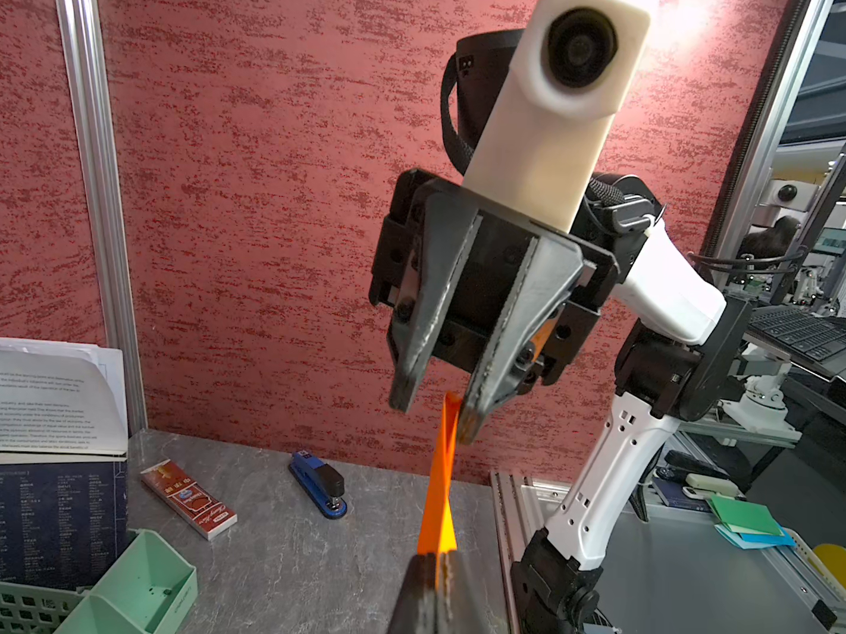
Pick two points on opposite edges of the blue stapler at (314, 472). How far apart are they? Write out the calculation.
Actual size ~ 14.0 cm
Edges: (298, 451), (345, 513)
Size in the image = sqrt((345 - 298)**2 + (513 - 451)**2) = 78 px
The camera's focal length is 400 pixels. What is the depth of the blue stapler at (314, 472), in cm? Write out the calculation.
Distance from the camera = focal length * actual size / size in the image = 400 * 14.0 / 78 = 71.8 cm
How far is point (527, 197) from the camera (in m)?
0.162
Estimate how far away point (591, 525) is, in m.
0.459
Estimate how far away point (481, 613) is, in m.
0.074
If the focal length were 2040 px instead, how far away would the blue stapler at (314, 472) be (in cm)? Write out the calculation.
Distance from the camera = focal length * actual size / size in the image = 2040 * 14.0 / 78 = 366.2 cm
